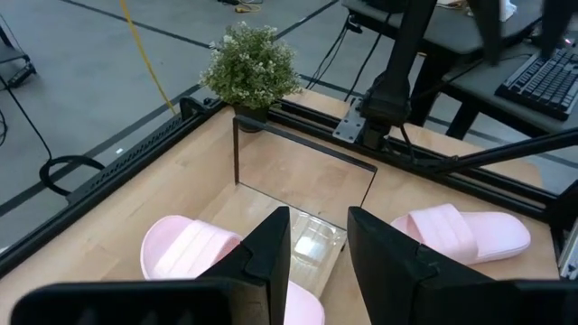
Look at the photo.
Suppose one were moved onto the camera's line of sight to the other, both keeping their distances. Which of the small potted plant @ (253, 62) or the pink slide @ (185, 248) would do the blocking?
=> the pink slide
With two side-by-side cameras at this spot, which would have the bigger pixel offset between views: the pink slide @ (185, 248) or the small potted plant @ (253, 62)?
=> the pink slide
